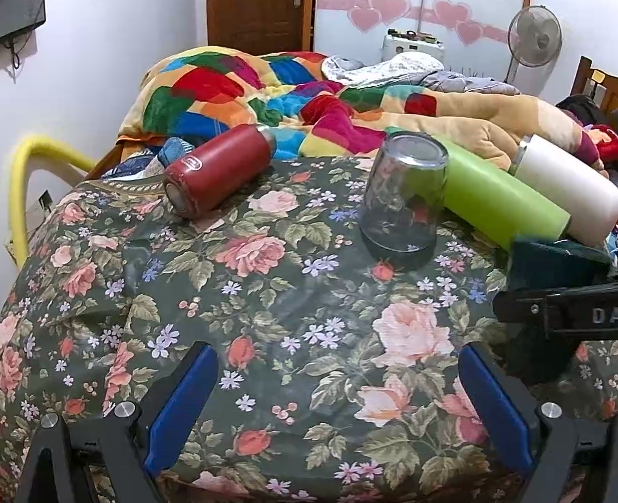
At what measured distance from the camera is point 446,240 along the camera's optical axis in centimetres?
25.6

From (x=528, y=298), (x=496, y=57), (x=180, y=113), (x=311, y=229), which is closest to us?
(x=528, y=298)

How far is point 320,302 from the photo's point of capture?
8.56 inches

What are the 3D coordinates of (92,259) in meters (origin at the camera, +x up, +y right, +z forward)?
(-0.007, -0.252, 0.293)

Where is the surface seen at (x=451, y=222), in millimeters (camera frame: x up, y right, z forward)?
(29, 136, 271)

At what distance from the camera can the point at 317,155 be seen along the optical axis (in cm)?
51.3

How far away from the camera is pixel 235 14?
1.970 meters

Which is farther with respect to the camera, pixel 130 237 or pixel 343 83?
pixel 343 83

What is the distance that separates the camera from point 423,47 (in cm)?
137.9

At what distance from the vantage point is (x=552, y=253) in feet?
0.433

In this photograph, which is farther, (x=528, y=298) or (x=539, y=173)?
(x=539, y=173)

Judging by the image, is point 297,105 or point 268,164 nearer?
point 268,164

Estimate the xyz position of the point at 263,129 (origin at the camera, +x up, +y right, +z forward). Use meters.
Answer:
(0.128, -0.050, 0.306)

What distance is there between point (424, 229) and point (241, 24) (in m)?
2.695

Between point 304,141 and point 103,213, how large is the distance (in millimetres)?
364

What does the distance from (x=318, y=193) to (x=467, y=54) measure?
83.37 inches

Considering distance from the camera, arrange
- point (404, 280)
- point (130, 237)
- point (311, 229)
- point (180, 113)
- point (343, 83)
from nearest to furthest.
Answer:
point (404, 280)
point (311, 229)
point (130, 237)
point (180, 113)
point (343, 83)

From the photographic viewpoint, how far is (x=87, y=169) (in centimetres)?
107.0

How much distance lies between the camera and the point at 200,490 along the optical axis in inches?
6.09

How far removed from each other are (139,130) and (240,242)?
1.993 ft

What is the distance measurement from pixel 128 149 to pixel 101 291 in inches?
21.73

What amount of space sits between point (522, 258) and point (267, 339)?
0.168m

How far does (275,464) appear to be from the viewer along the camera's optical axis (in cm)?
14.2
